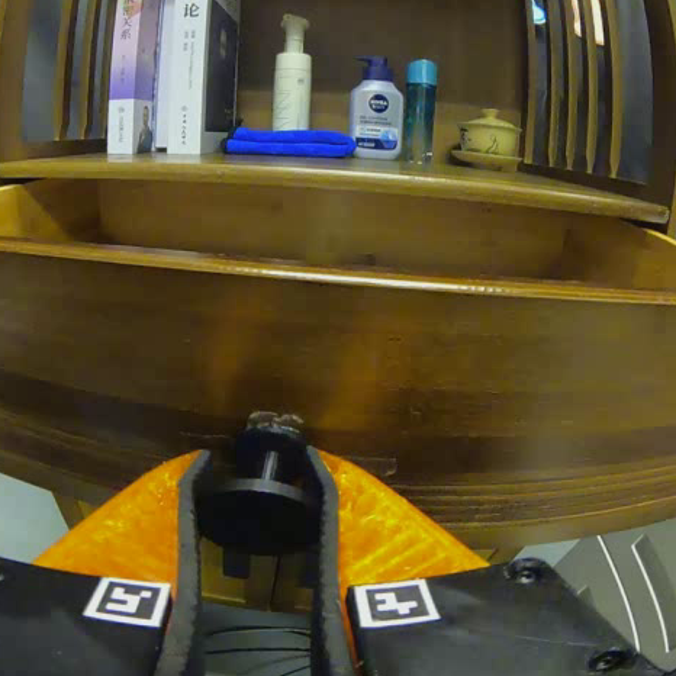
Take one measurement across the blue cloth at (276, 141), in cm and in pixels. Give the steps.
Physical size: about 13.5 cm
Edges: (227, 140), (354, 145)
Size in pixels = sqrt((354 - 227)^2 + (145 - 140)^2) = 127 px
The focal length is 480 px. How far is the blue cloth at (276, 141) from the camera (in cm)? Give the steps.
Distance from the camera = focal length * physical size / size in pixels = 480 * 13.5 / 127 = 51.0 cm
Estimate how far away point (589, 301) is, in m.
0.116
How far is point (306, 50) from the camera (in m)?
0.597
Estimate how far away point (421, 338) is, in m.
0.127
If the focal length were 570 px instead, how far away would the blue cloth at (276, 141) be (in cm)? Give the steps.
Distance from the camera = focal length * physical size / size in pixels = 570 * 13.5 / 127 = 60.6 cm
